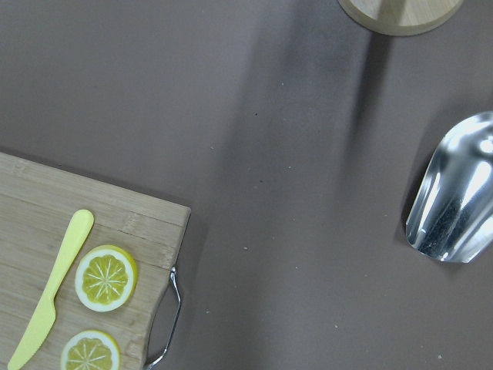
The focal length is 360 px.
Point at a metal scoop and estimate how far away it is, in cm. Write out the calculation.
Position in the image: (449, 223)
Endpoints: (449, 131), (449, 261)
Span in the image = 261 - 131 = 130 px
True span: about 12.5 cm
Depth = focal length * true span / span in the image = 360 * 12.5 / 130 = 34.6 cm
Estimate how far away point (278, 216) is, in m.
0.37
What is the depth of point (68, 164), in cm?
39.3
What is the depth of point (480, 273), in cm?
35.4
